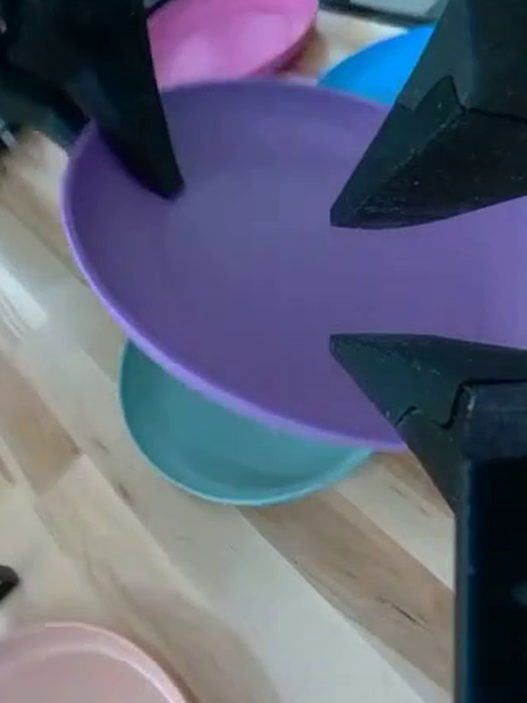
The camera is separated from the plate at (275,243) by 21cm.
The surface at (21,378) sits 39cm from the camera.
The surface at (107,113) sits 19cm from the camera.
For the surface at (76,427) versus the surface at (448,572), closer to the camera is the surface at (448,572).
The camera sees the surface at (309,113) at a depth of 24cm.
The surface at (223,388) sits 16cm from the camera.
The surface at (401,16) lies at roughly 47cm from the camera.
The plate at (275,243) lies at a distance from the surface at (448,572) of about 18cm.
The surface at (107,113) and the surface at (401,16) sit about 41cm from each other.
